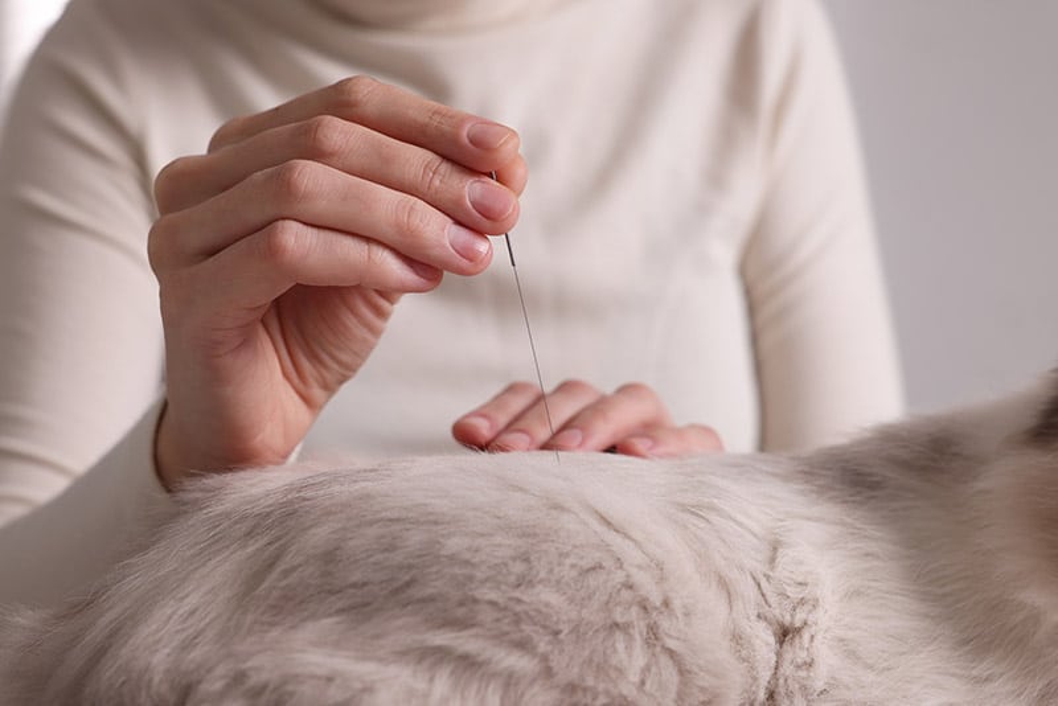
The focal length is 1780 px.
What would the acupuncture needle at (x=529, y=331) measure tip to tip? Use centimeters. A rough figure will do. 7 cm
